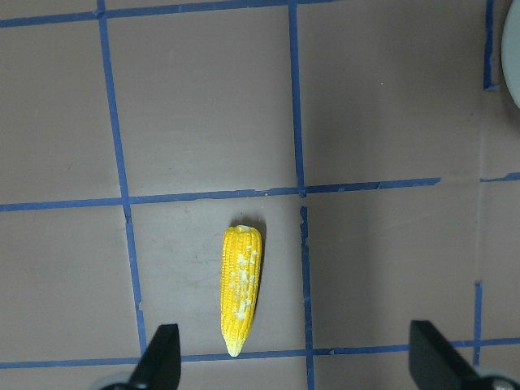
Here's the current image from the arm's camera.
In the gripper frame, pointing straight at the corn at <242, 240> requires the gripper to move down.
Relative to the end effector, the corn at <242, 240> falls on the left.
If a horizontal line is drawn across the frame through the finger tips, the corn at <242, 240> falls above it.
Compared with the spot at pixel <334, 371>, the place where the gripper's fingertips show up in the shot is higher.
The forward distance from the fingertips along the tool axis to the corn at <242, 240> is 31.4 centimeters.
